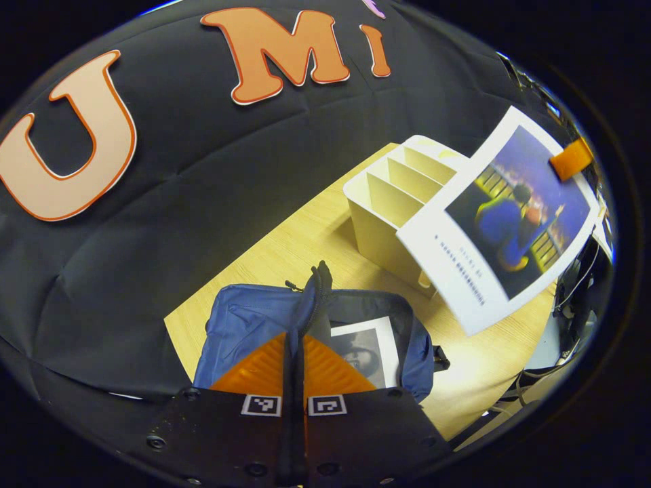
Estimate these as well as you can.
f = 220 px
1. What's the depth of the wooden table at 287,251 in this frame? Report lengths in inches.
20.9
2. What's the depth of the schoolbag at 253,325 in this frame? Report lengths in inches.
12.8
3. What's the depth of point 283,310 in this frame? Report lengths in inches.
13.7
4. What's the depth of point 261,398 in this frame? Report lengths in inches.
2.3
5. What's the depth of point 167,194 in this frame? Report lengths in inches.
12.0
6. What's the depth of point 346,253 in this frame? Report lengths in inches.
19.7
